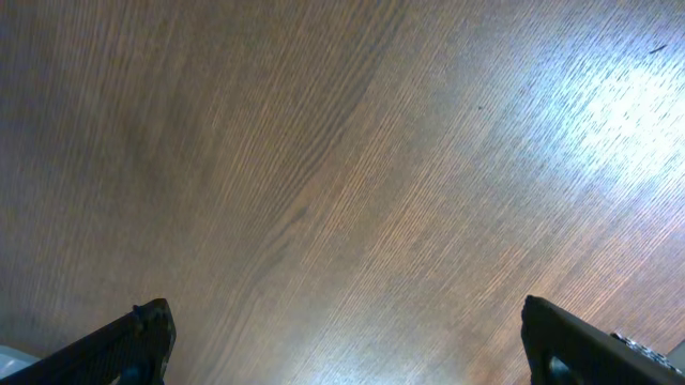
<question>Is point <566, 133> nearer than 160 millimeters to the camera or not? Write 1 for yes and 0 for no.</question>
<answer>0</answer>
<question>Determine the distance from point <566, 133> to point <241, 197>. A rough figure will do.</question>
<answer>Around 268 millimeters.</answer>
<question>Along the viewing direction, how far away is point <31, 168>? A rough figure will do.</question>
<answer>That's 298 millimeters.</answer>
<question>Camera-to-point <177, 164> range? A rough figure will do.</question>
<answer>Estimated at 291 millimeters.</answer>
